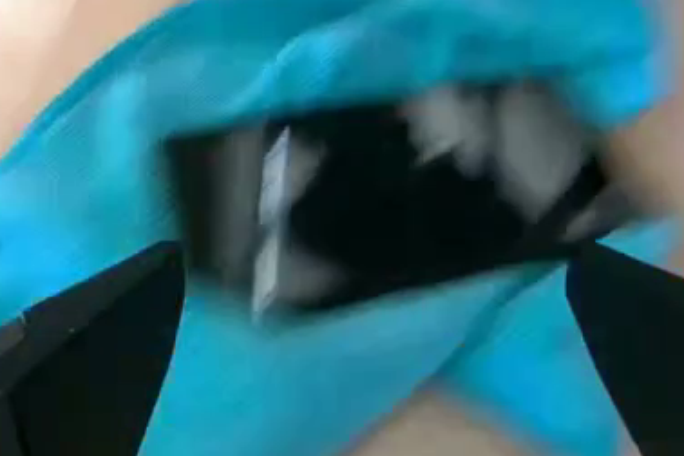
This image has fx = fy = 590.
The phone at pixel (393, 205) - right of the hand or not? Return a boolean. true
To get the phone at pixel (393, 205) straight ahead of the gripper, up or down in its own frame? down
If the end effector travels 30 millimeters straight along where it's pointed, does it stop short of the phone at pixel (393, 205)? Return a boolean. true
